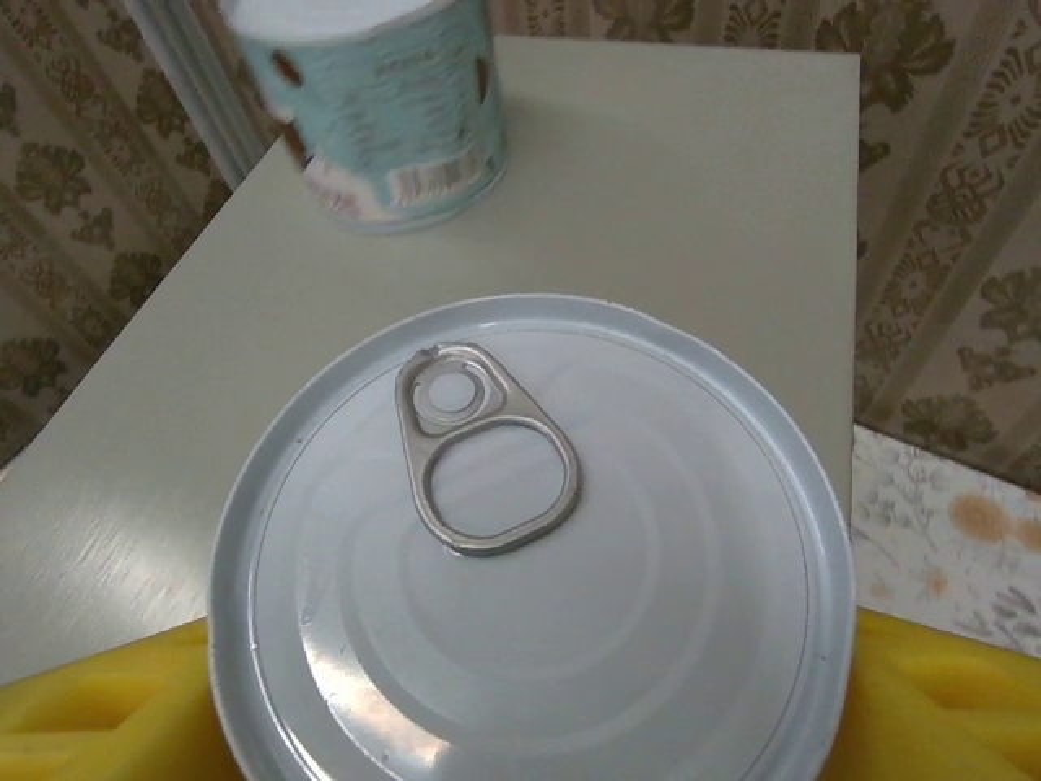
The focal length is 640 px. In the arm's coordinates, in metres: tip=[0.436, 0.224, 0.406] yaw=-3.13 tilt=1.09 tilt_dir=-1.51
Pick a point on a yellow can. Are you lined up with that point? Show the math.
Yellow can: pixel (537, 539)
Where the gripper would land if lowered vertically: (533, 632)
Gap right in the picture: about 0.003 m
Gap up in the picture: about 0.005 m
Picture right, in the arm's axes = (cos(yaw), sin(yaw)) = (cos(-3.13), sin(-3.13)) = (-1.000, -0.012)
Picture up, in the arm's axes = (-sin(yaw), cos(yaw)) = (0.012, -1.000)
Move = gap right * picture right + gap up * picture up = 0.003 * (-1.000, -0.012) + 0.005 * (0.012, -1.000) = (-0.003, -0.005) m
New position = tip + move = (0.436, 0.224) + (-0.003, -0.005) = (0.433, 0.219) m
Distance to move = sqrt((-0.003)^2 + (-0.005)^2) = 0.006 m
Lined up (within 0.02 m)? 0.006 < 0.02, so yes
